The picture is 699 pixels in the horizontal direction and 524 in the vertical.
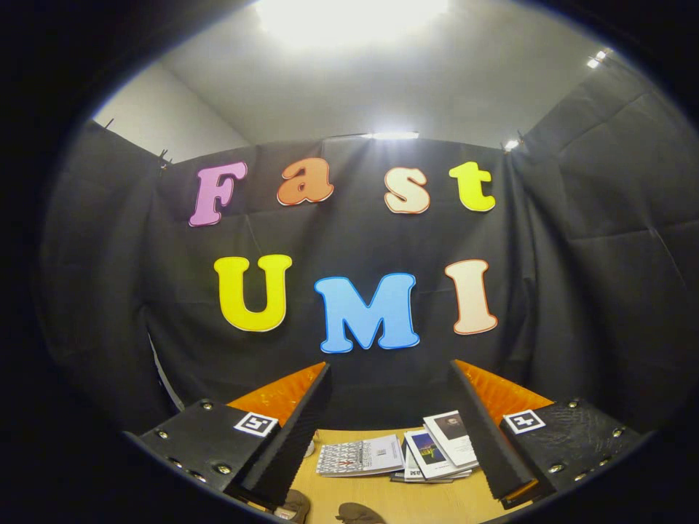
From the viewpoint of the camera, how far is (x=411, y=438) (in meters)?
0.44

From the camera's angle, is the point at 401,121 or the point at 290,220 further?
the point at 401,121

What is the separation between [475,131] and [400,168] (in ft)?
6.62

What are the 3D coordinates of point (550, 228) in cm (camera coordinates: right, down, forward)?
(67.5, -14.6, 59.6)

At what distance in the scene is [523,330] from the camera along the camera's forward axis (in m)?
0.67

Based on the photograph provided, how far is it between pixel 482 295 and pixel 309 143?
3.336ft

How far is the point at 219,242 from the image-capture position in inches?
34.29

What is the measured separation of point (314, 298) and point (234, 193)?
2.032ft

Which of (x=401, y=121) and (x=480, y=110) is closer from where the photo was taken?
(x=480, y=110)

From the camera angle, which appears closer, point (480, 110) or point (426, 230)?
point (426, 230)

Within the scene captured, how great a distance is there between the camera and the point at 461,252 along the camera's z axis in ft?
2.57

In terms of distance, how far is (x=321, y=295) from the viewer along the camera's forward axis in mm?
802

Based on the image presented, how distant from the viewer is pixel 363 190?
2.834ft

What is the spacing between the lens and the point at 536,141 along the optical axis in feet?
1.96

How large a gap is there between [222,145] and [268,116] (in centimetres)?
66.5

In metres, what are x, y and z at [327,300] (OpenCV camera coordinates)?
(-0.077, 0.146, 0.795)

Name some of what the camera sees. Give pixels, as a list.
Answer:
- wooden tabletop (384,491)

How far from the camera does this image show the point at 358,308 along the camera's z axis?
780 mm
